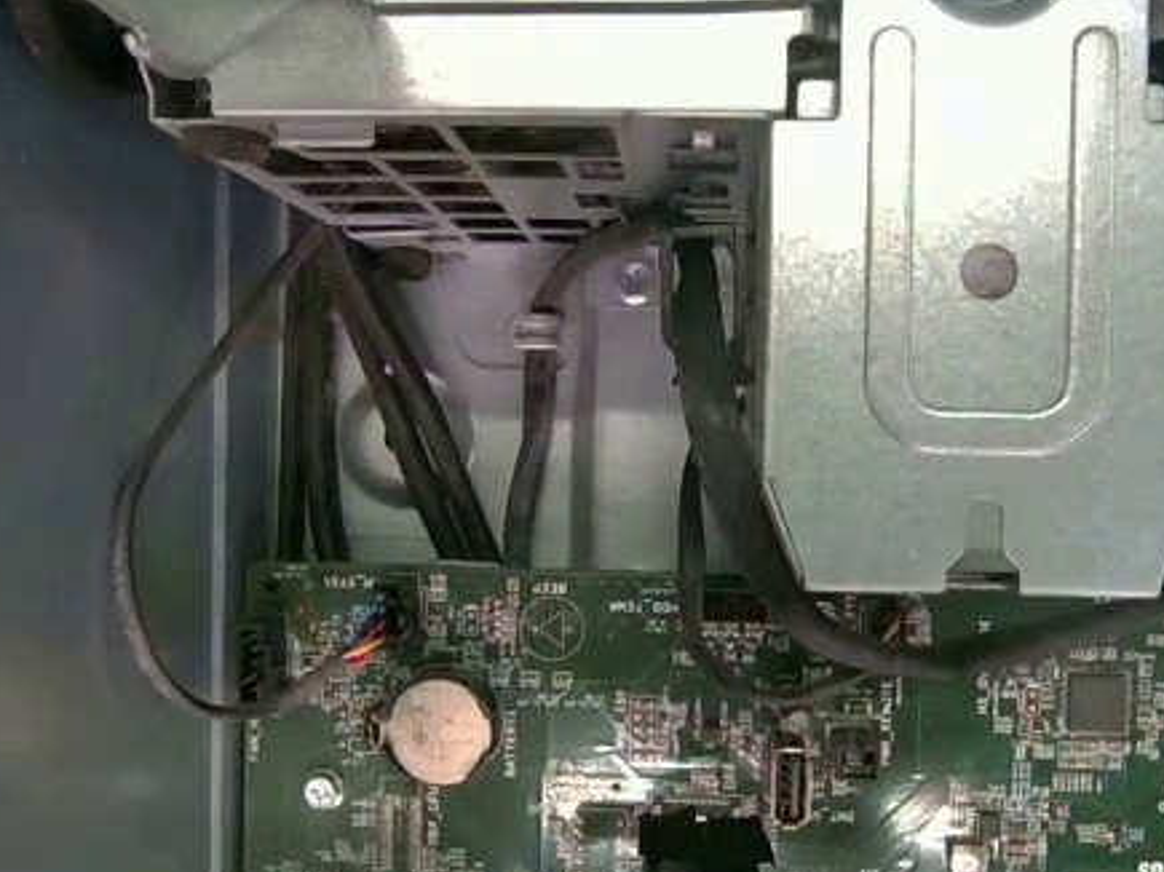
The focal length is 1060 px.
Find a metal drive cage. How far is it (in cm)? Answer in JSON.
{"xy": [978, 282], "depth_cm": 11.7}
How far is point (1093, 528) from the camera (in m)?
0.117
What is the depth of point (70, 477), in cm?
15.5
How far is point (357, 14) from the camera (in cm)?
12.2
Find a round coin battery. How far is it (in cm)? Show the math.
Position in the image: (437, 731)
Edge pixels: (400, 693), (474, 767)
Apparent span = √((474 - 400)² + (767 - 693)²) = 105 px
Real span ≈ 2.0 cm
Depth = focal length × real span / apparent span = 1060 × 2.0 / 105 = 20.2 cm
